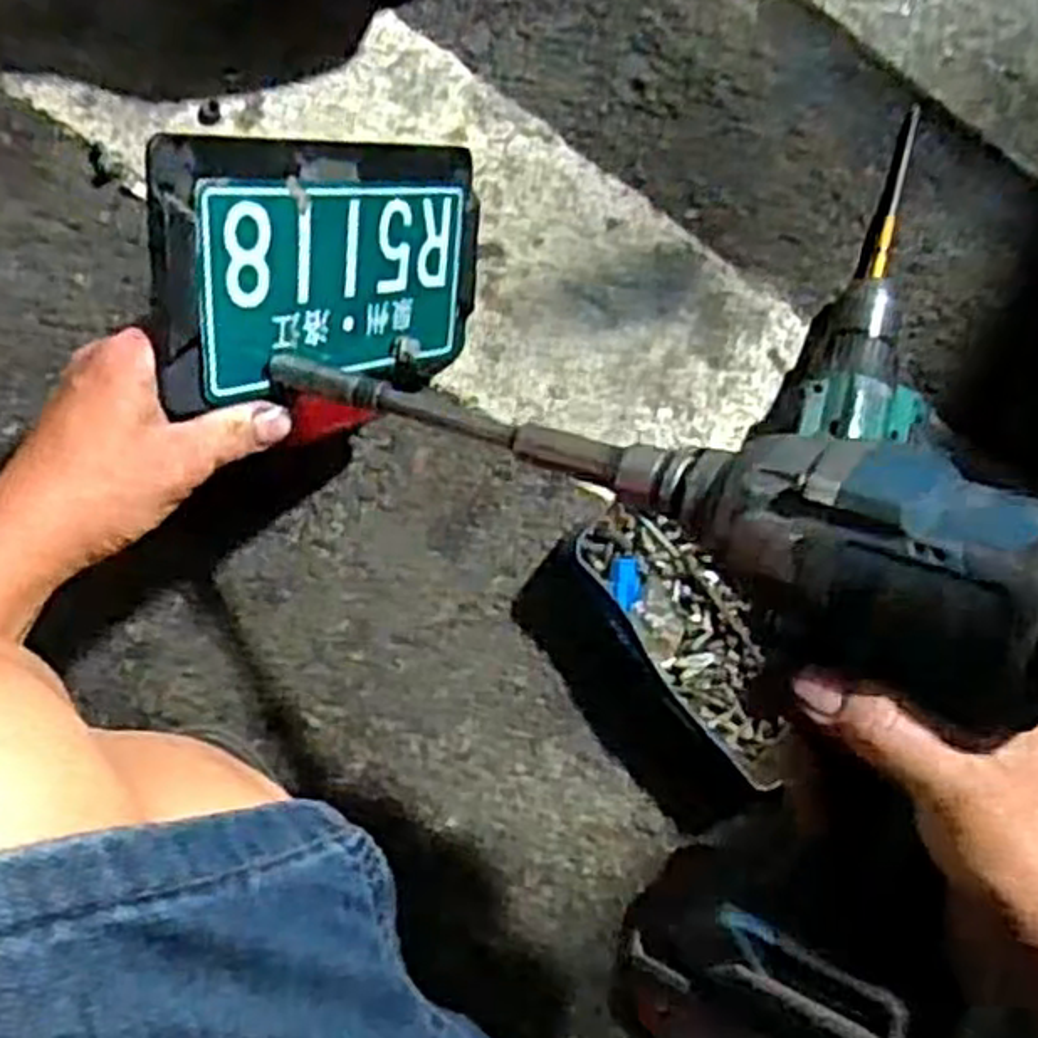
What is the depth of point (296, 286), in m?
0.497
